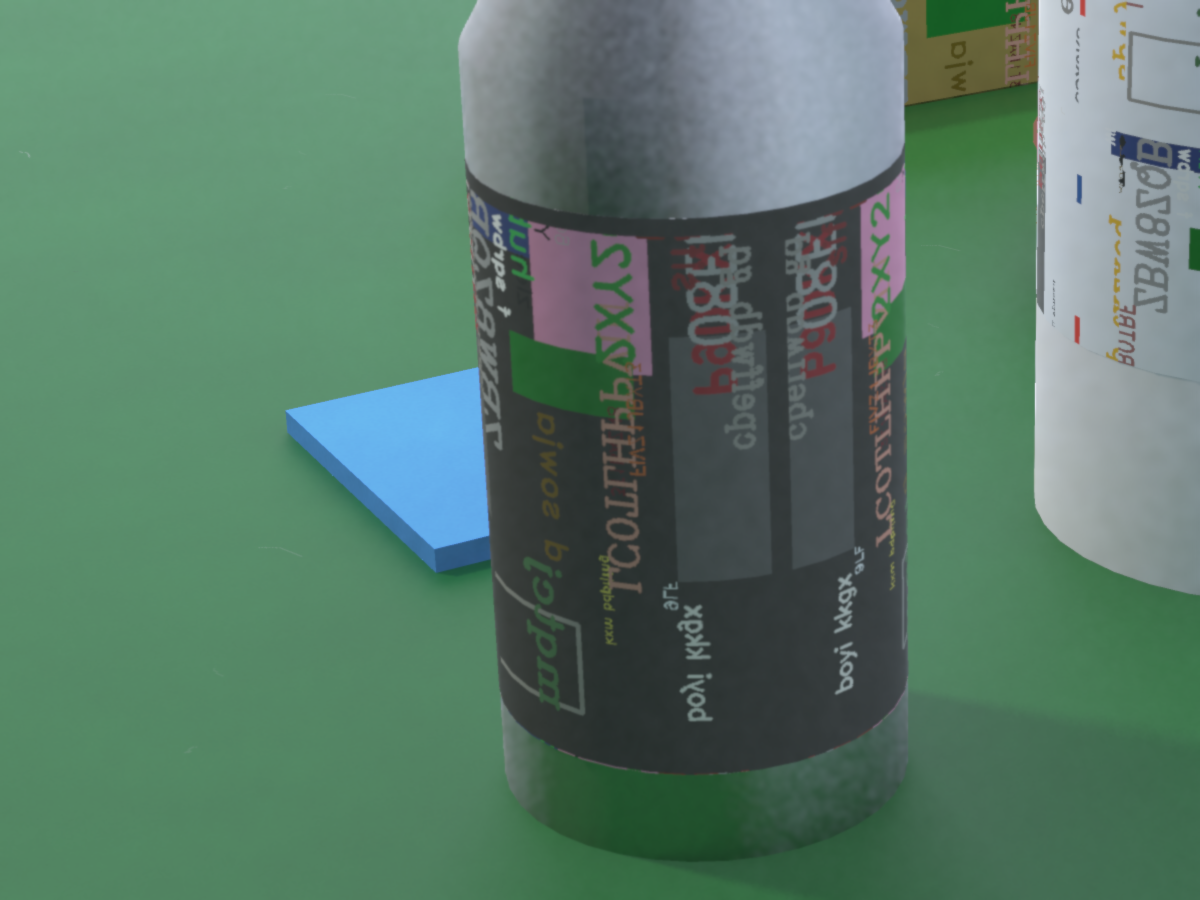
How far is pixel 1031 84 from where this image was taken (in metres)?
0.818

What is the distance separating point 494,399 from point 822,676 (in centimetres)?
6.3

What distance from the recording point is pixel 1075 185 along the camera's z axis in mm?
536

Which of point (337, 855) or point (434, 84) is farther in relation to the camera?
point (434, 84)

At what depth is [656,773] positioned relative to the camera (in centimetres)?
46.6

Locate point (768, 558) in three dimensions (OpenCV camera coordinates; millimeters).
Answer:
(24, 16, 452)

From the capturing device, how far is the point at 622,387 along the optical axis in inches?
17.39

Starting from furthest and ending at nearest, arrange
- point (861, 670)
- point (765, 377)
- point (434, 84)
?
point (434, 84), point (861, 670), point (765, 377)

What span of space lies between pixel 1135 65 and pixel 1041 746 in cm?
11.3

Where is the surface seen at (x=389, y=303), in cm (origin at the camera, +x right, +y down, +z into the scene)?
(-4.6, -3.2, 69.2)

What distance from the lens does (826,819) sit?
0.474m

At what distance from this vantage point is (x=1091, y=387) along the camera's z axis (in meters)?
0.546

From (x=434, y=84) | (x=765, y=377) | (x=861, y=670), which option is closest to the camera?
(x=765, y=377)

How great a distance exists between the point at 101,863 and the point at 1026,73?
0.417 m

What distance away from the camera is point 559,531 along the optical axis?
0.457 metres

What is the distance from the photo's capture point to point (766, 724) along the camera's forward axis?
46.3 centimetres

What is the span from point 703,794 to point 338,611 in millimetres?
109

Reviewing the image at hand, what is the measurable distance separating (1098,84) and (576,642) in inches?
5.45

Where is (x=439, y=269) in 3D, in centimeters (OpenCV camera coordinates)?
(-3.6, -4.1, 71.1)

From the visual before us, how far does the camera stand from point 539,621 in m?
0.467

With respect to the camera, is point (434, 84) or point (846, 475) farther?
point (434, 84)

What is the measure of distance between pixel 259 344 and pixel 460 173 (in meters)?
0.116
